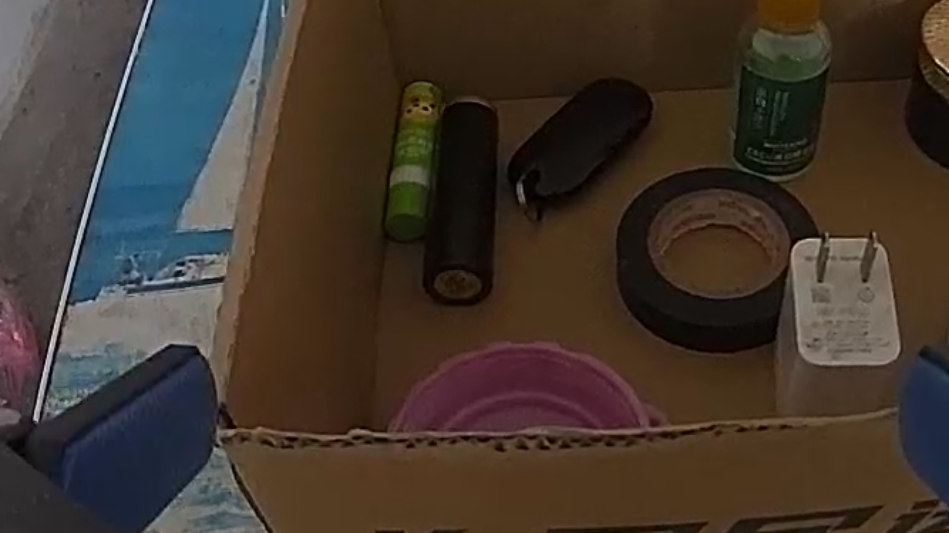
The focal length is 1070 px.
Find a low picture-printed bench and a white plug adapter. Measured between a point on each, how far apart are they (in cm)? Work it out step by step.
Low picture-printed bench: at (188, 135), depth ≈ 41.0 cm
White plug adapter: at (838, 316), depth ≈ 27.8 cm
Gap across the image ≈ 22.9 cm
Depth gap = 41.0 - 27.8 = 13.2 cm
Total distance = √(gap across the image² + depth gap²) = √(22.9² + 13.2²) = 26.4 cm
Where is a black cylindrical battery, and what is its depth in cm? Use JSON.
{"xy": [465, 202], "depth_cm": 35.2}
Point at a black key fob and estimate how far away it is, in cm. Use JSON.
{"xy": [582, 142], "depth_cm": 38.0}
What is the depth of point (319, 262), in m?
0.274
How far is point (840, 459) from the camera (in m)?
0.193
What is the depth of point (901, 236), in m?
0.355
